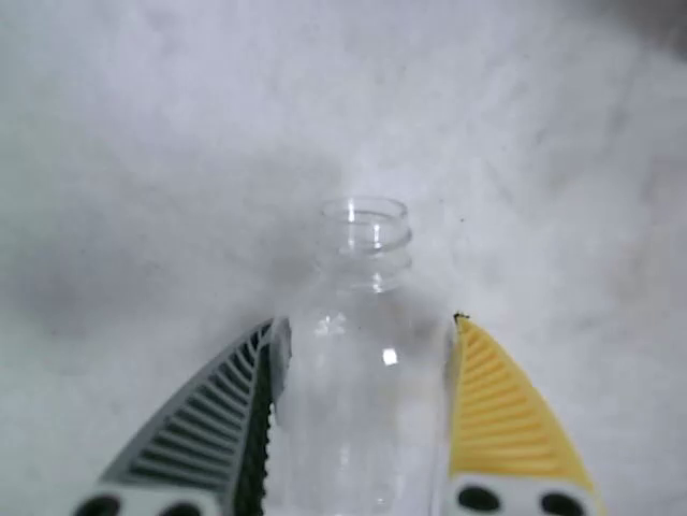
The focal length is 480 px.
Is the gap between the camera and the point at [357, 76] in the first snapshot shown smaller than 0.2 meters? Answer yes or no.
yes

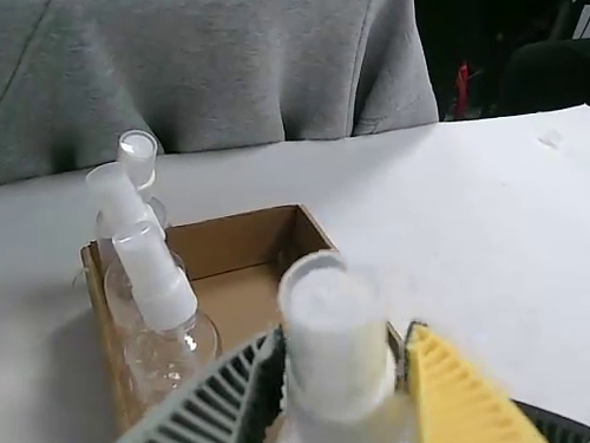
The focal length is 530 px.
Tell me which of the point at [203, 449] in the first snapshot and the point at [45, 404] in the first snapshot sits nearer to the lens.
the point at [203, 449] in the first snapshot

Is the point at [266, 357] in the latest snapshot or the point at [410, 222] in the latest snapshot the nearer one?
the point at [266, 357] in the latest snapshot

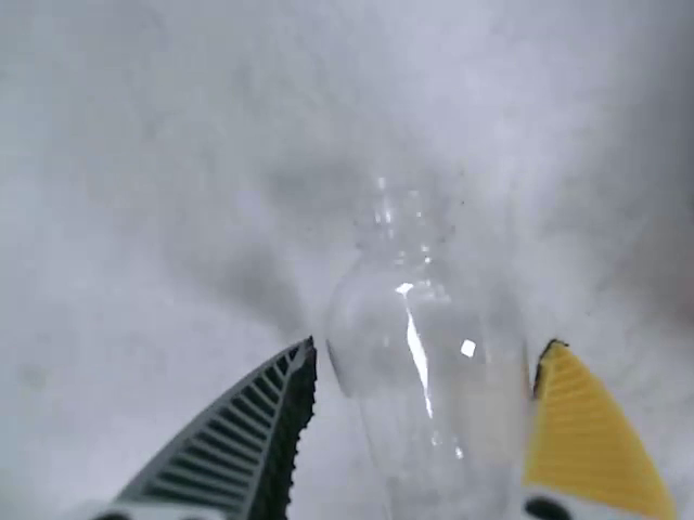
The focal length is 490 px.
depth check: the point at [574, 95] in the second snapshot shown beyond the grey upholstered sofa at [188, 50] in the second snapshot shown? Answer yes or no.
yes

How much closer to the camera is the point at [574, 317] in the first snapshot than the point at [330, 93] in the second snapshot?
0.389 meters

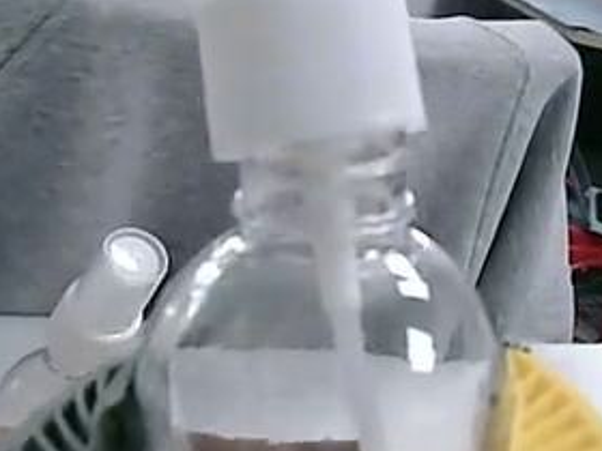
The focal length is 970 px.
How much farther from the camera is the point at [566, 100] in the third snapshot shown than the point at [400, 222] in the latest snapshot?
0.021 meters

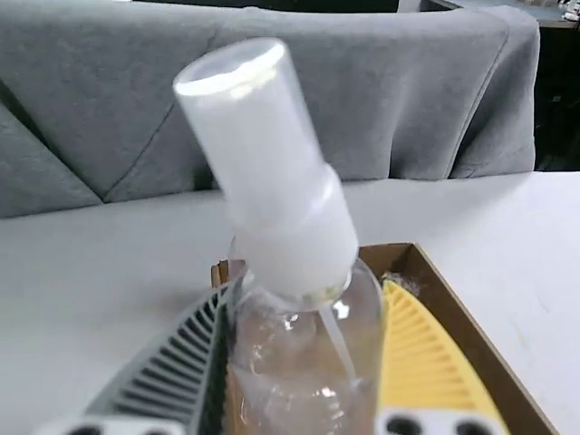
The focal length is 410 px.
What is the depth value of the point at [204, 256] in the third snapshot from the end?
0.139 meters

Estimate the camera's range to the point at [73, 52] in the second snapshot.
0.397 meters

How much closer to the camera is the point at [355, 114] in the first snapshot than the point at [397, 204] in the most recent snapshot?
0.365 meters

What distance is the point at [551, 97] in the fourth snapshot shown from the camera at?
0.552 meters

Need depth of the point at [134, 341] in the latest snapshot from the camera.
0.297 meters

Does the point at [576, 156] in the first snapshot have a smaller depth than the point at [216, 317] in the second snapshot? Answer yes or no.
yes

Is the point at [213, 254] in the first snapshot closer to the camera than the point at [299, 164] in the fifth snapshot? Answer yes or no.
no

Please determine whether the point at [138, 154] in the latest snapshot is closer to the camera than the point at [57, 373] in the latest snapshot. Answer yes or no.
no

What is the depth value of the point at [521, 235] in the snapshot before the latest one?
0.595 meters

